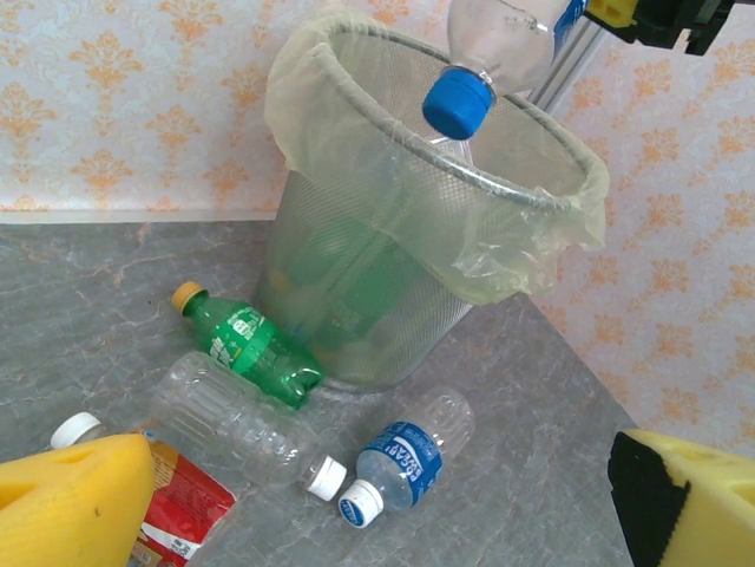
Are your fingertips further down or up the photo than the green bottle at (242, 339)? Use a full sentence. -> In the photo, the fingertips appear further down.
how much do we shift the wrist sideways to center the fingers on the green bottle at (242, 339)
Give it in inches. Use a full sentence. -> The arm's lateral step to align the jaws with the green bottle at (242, 339) is 4.7 in to the left.
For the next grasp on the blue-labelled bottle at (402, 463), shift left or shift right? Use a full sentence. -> To grasp the blue-labelled bottle at (402, 463), the jaws have to slide right.
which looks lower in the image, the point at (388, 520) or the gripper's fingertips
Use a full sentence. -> The point at (388, 520) is lower in the image.
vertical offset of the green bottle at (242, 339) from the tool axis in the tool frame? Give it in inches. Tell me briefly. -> It's 6.0 in down.
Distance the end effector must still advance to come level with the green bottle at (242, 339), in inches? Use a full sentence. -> Only counting the approach direction, the green bottle at (242, 339) is forward of the fingertip plane by 11.0 in.
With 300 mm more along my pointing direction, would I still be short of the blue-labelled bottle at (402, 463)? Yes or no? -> No.
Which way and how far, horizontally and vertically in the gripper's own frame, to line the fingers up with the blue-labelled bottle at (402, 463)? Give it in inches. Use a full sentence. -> It's 0.8 in to the right and 8.9 in down in the gripper's frame.
